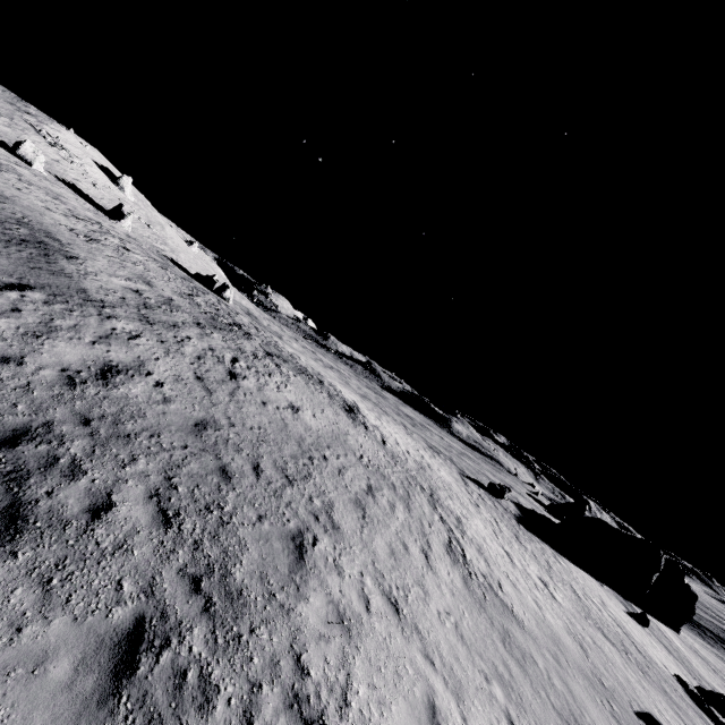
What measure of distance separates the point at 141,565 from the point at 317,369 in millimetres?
29548

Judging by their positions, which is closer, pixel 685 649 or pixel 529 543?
pixel 529 543

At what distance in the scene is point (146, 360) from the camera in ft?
35.9

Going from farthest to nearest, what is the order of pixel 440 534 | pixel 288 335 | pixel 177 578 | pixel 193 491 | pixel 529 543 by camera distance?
pixel 288 335, pixel 529 543, pixel 440 534, pixel 193 491, pixel 177 578

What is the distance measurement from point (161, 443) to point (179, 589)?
357 cm

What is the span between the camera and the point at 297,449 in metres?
12.7

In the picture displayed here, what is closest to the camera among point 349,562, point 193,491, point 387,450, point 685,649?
point 193,491

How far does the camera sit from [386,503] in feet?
45.8

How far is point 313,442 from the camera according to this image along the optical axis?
14.2 meters

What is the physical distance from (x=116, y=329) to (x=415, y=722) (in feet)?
40.7

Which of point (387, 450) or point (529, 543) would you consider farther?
point (529, 543)

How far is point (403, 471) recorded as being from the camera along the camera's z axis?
1978 centimetres

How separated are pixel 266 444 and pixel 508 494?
32492 mm

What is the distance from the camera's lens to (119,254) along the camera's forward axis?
2139 cm

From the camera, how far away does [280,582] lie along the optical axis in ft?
23.1

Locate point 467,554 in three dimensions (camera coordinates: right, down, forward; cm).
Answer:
(457, 838, 1582)

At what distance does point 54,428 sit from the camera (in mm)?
6855

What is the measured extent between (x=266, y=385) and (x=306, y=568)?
974 cm

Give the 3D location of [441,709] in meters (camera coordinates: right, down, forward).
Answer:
(1.57, 6.92, 7.23)

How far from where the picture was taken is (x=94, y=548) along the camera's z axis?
17.7 feet

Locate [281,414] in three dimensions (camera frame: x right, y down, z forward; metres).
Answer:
(-3.23, 2.06, 14.47)

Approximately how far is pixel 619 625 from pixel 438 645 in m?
26.9

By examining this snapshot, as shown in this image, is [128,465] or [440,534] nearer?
[128,465]
